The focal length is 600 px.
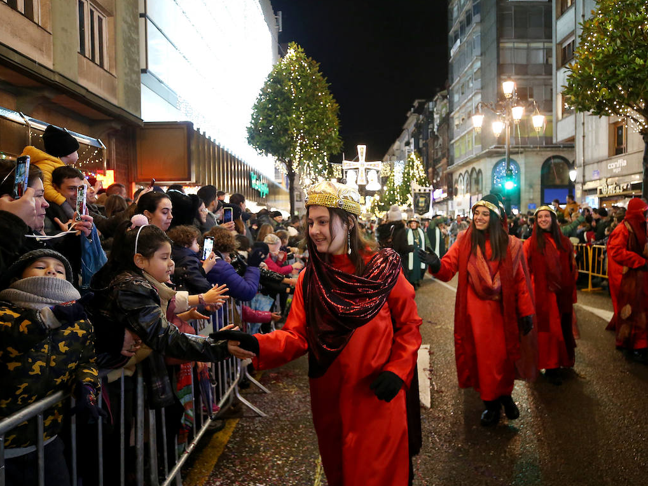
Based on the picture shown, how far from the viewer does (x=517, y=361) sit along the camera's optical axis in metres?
5.70

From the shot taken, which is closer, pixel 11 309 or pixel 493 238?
pixel 11 309

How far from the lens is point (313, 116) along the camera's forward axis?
1257 inches

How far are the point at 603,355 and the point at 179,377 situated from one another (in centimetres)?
621

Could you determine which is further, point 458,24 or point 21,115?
point 458,24

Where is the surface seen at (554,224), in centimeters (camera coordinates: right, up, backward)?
(286, 22, -748)

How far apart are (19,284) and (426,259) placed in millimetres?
3429

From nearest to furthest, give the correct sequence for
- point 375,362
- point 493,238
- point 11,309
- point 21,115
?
point 11,309 → point 375,362 → point 493,238 → point 21,115

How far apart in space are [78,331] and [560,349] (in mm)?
5838

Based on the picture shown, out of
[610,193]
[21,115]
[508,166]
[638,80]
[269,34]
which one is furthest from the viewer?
[269,34]

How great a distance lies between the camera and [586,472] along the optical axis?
438 centimetres

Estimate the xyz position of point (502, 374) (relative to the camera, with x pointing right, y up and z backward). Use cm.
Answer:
(160, -119, -540)

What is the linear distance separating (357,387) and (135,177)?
16.7m

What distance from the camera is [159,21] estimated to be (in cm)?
2087

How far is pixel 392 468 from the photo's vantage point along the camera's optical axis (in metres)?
2.88

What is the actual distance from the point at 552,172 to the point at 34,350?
53.6 m

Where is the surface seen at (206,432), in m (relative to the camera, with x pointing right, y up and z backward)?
(-1.04, -1.69, -5.30)

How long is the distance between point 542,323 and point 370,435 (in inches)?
188

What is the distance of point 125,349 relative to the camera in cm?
326

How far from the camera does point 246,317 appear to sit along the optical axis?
5.34 m

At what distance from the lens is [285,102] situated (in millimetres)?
31675

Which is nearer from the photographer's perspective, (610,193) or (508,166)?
(508,166)

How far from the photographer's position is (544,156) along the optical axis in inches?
2032
